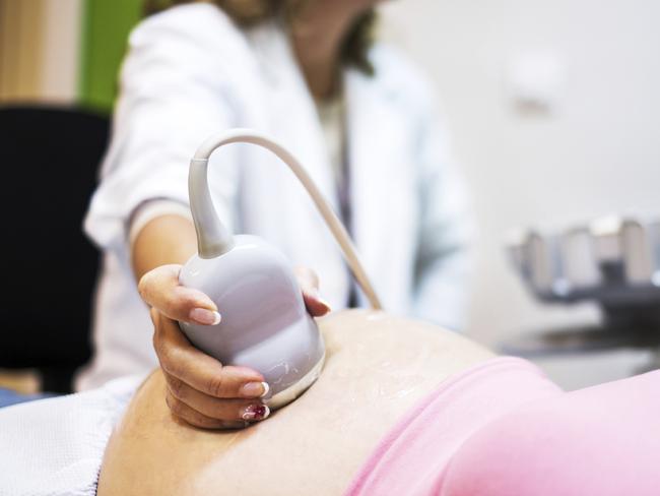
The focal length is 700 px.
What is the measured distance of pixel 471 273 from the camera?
5.04 feet

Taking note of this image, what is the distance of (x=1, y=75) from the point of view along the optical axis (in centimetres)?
219

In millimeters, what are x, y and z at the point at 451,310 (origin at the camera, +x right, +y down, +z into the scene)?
(214, 110, 1226)

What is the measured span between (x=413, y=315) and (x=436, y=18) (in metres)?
0.73

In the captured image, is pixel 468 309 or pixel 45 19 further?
pixel 45 19

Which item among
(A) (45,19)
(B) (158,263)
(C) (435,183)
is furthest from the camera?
(A) (45,19)

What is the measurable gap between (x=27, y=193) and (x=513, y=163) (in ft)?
3.20

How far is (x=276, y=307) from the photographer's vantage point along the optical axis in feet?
1.30

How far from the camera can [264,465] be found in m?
0.36

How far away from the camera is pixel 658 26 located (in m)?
1.42

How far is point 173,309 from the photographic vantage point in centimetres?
38

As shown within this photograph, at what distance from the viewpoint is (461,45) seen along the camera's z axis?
1.56 meters

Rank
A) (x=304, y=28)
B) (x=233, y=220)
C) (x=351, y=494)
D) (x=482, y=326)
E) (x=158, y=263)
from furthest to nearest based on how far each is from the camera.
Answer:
(x=482, y=326) → (x=304, y=28) → (x=233, y=220) → (x=158, y=263) → (x=351, y=494)

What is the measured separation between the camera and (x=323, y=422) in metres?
0.38

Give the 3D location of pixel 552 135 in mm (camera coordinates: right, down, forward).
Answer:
(478, -241, 1490)

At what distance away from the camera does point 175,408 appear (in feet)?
1.33

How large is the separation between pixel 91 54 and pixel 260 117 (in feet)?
3.86

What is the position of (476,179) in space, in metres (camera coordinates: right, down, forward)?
(0.33, -0.15, 1.55)

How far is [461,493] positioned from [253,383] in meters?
0.13

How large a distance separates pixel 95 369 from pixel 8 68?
1599mm

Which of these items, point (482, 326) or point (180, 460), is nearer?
point (180, 460)

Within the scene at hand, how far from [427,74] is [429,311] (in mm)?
622

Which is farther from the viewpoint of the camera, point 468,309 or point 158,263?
point 468,309
